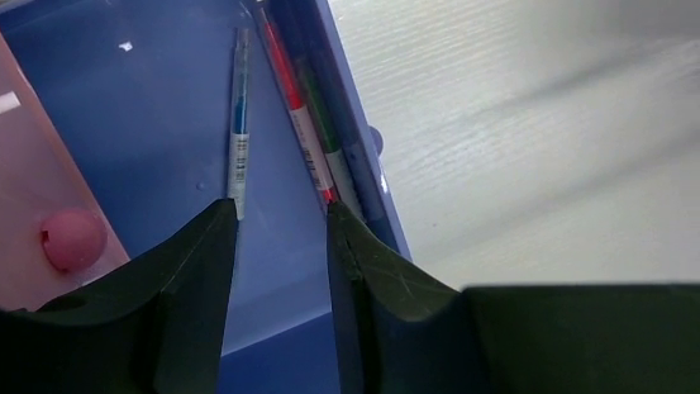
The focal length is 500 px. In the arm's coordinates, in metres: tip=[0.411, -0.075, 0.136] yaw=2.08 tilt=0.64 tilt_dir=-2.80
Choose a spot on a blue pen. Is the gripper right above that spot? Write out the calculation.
Blue pen: pixel (239, 133)
Spot straight below the gripper: (259, 130)
Error right in the image: about -0.011 m
Error up in the image: about -0.001 m
Image right, in the arm's axes = (cos(yaw), sin(yaw)) = (cos(2.08), sin(2.08)) = (-0.487, 0.873)
Image up, in the arm's axes = (-sin(yaw), cos(yaw)) = (-0.873, -0.487)
Move = error right * image right + error up * image up = -0.011 * (-0.487, 0.873) + (-0.001) * (-0.873, -0.487) = (0.006, -0.009) m
Target = tip + move = (0.411, -0.075) + (0.006, -0.009) = (0.417, -0.084) m
Distance to move = sqrt(0.006^2 + (-0.009)^2) = 0.011 m
Lined up (within 0.02 m)? 0.011 < 0.02, so yes
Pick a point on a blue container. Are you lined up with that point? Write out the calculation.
Blue container: pixel (122, 47)
Spot straight below the gripper: (259, 130)
Error right in the image: about -0.066 m
Error up in the image: about 0.045 m
Image right, in the arm's axes = (cos(yaw), sin(yaw)) = (cos(2.08), sin(2.08)) = (-0.487, 0.873)
Image up, in the arm's axes = (-sin(yaw), cos(yaw)) = (-0.873, -0.487)
Move = error right * image right + error up * image up = -0.066 * (-0.487, 0.873) + 0.045 * (-0.873, -0.487) = (-0.007, -0.080) m
Target = tip + move = (0.411, -0.075) + (-0.007, -0.080) = (0.404, -0.155) m
Distance to move = sqrt((-0.007)^2 + (-0.080)^2) = 0.080 m
Lined up (within 0.02 m)? 0.080 >= 0.02, so no
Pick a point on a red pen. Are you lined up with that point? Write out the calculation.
Red pen: pixel (299, 112)
Spot straight below the gripper: (259, 130)
Error right in the image: about 0.021 m
Error up in the image: about 0.010 m
Image right, in the arm's axes = (cos(yaw), sin(yaw)) = (cos(2.08), sin(2.08)) = (-0.487, 0.873)
Image up, in the arm's axes = (-sin(yaw), cos(yaw)) = (-0.873, -0.487)
Move = error right * image right + error up * image up = 0.021 * (-0.487, 0.873) + 0.010 * (-0.873, -0.487) = (-0.019, 0.013) m
Target = tip + move = (0.411, -0.075) + (-0.019, 0.013) = (0.392, -0.062) m
Distance to move = sqrt((-0.019)^2 + 0.013^2) = 0.023 m
Lined up (within 0.02 m)? 0.023 >= 0.02, so no
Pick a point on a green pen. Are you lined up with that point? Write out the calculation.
Green pen: pixel (329, 142)
Spot straight below the gripper: (259, 130)
Error right in the image: about 0.036 m
Error up in the image: about -0.007 m
Image right, in the arm's axes = (cos(yaw), sin(yaw)) = (cos(2.08), sin(2.08)) = (-0.487, 0.873)
Image up, in the arm's axes = (-sin(yaw), cos(yaw)) = (-0.873, -0.487)
Move = error right * image right + error up * image up = 0.036 * (-0.487, 0.873) + (-0.007) * (-0.873, -0.487) = (-0.011, 0.035) m
Target = tip + move = (0.411, -0.075) + (-0.011, 0.035) = (0.400, -0.040) m
Distance to move = sqrt((-0.011)^2 + 0.035^2) = 0.037 m
Lined up (within 0.02 m)? 0.037 >= 0.02, so no
